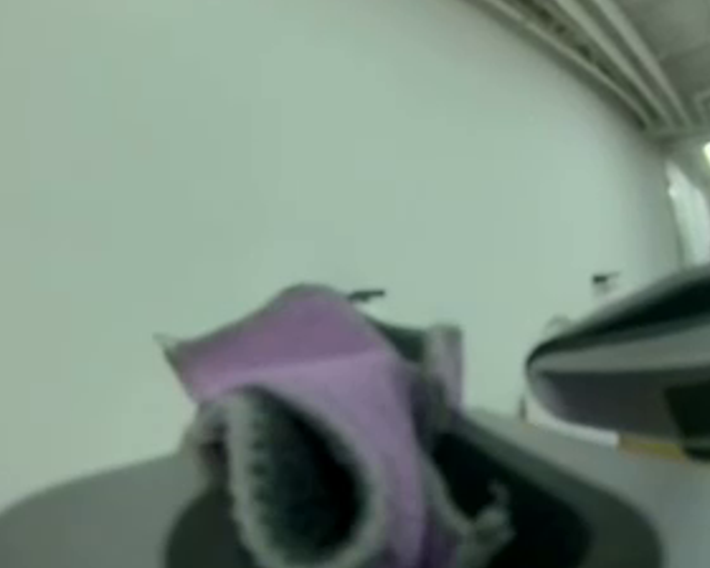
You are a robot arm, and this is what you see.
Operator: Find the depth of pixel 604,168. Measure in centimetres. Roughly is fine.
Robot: 219 cm
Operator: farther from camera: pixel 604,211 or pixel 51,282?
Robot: pixel 604,211
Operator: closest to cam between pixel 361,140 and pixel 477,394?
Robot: pixel 361,140
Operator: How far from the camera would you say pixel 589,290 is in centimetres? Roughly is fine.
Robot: 185 cm
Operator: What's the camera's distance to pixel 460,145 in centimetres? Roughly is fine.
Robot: 133 cm
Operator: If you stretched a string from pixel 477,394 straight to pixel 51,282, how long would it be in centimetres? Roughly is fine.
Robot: 124 cm
